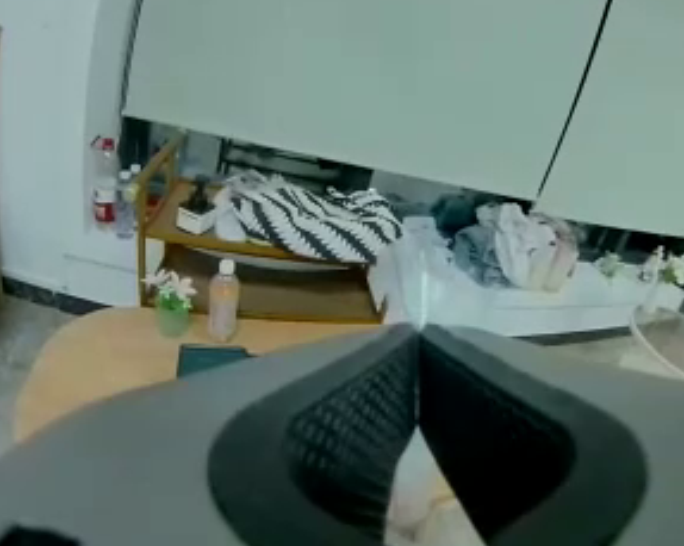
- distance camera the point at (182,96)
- 111.7 centimetres
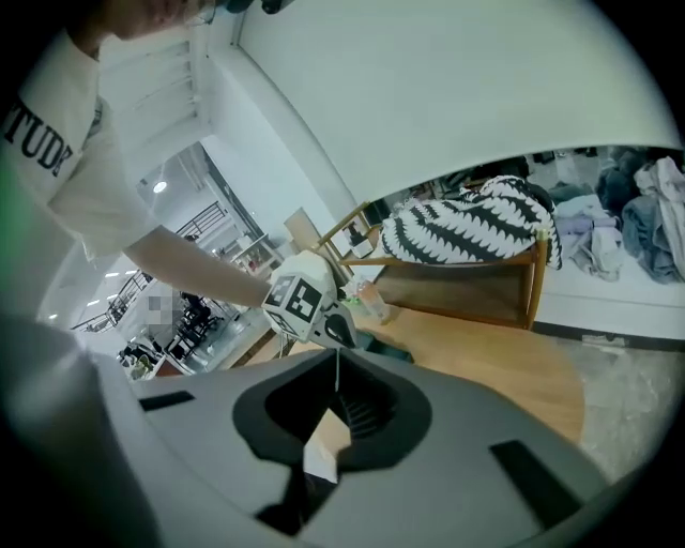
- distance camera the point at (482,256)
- 24.6 centimetres
